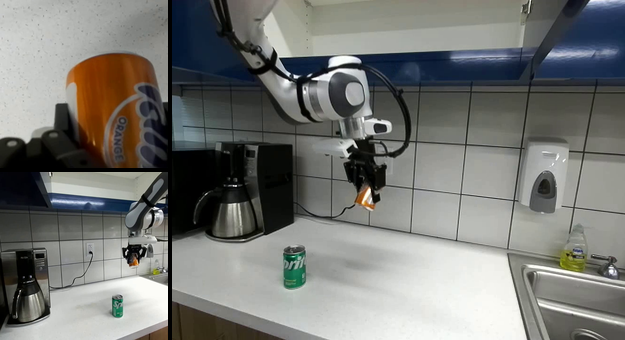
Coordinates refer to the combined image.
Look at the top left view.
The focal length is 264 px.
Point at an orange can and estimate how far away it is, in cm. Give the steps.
Position in the image: (116, 88)
Opposite edges: (73, 123), (163, 109)
Span in the image = sqrt((163 - 73)^2 + (123 - 109)^2) = 91 px
Real span ≈ 4.9 cm
Depth = focal length * real span / span in the image = 264 * 4.9 / 91 = 14.2 cm
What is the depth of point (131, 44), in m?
0.407
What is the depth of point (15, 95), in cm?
46.0
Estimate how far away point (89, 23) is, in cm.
39.0
